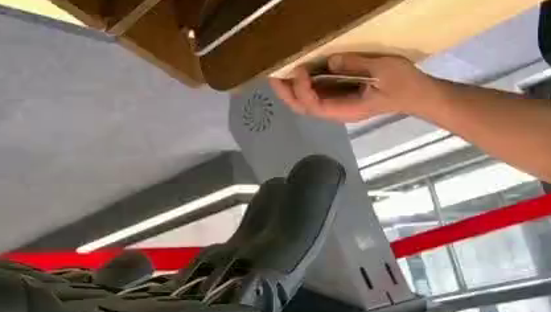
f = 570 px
- camera proximity the point at (98, 119) vs the thin card near (338, 79): the thin card near (338, 79)
- the point at (226, 208) z distance from camera: 3.30 m
- distance camera to the point at (33, 56): 1.83 m
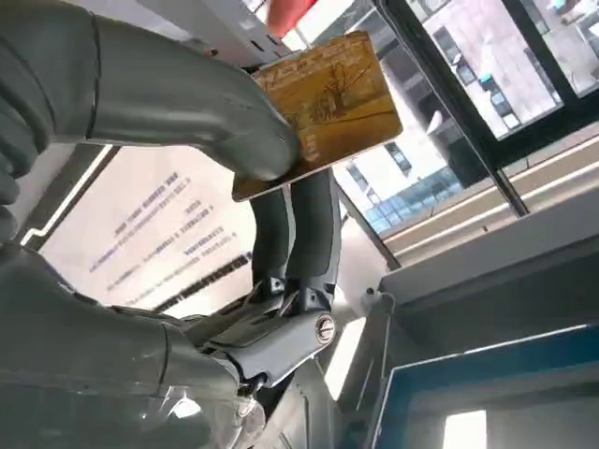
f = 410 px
- camera proximity the point at (591, 41) vs the point at (410, 104): the point at (591, 41)
- the point at (414, 103) z distance from camera: 3.49 m
- distance camera to the point at (521, 228): 3.38 m
